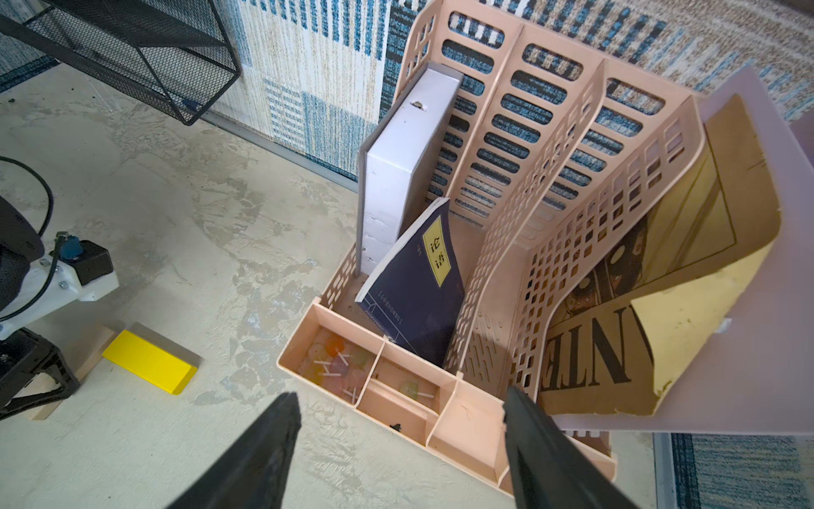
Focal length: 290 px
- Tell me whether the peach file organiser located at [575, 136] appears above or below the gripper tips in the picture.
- above
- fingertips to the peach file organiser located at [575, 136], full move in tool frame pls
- 14.9 centimetres to the right, 6.1 centimetres up, 20.6 centimetres forward
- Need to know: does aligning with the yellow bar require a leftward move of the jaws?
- yes
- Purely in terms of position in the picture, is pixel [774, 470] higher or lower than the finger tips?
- lower
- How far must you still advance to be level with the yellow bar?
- approx. 17.2 centimetres
